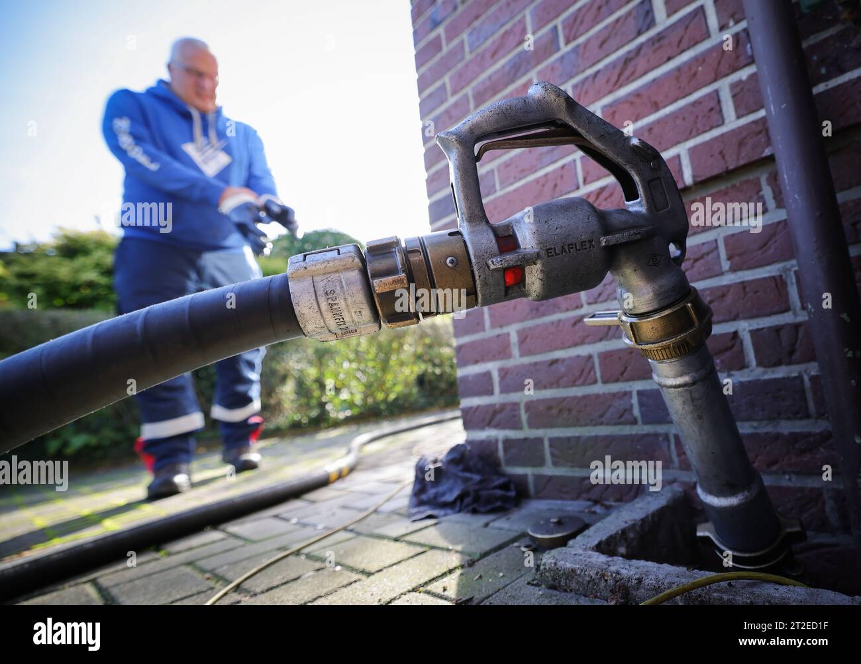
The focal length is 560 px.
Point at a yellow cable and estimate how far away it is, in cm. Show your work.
Pixel: (719, 579)
Edge pixels: (640, 605), (807, 586)
Apparent size = √((807 - 640)² + (605 - 586)²) = 168 px
True size ≈ 16.8 cm
Distance from the camera = focal length × true size / apparent size = 560 × 16.8 / 168 = 56.0 cm
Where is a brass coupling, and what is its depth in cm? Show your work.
Pixel: (663, 328)
Edge pixels: (586, 324), (710, 325)
Apparent size = √((710 - 586)² + (325 - 324)²) = 124 px
True size ≈ 13.5 cm
Distance from the camera = focal length × true size / apparent size = 560 × 13.5 / 124 = 61.0 cm
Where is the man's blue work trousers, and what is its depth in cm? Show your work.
Pixel: (177, 394)
Edge pixels: (171, 245), (189, 460)
Apparent size = √((189 - 171)² + (460 - 245)²) = 216 px
True size ≈ 74.8 cm
Distance from the camera = focal length × true size / apparent size = 560 × 74.8 / 216 = 193.9 cm
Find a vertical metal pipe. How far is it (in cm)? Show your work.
Pixel: (716, 453)
Edge pixels: (679, 358), (758, 551)
Apparent size = √((758 - 679)² + (551 - 358)²) = 209 px
True size ≈ 23.9 cm
Distance from the camera = focal length × true size / apparent size = 560 × 23.9 / 209 = 64.0 cm
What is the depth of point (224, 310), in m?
0.53
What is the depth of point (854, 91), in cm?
72.7
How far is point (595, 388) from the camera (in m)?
1.02
